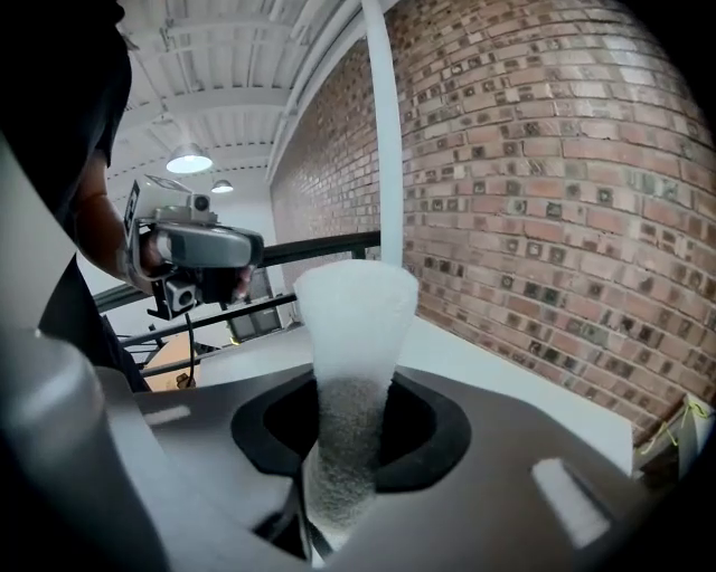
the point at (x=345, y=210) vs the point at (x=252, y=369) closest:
point at (x=252, y=369)
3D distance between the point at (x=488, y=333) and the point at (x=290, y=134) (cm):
290.8
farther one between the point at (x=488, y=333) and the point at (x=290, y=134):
point at (x=290, y=134)
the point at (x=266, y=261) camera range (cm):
60.8
